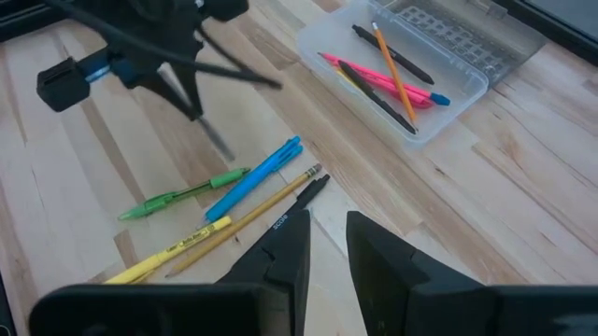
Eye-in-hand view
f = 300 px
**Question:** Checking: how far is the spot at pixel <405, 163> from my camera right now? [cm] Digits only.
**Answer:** 34.6

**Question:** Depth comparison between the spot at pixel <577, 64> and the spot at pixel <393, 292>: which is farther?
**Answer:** spot at pixel <577, 64>

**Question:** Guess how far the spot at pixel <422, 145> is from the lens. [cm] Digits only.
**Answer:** 35.8

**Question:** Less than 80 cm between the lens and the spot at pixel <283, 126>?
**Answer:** yes

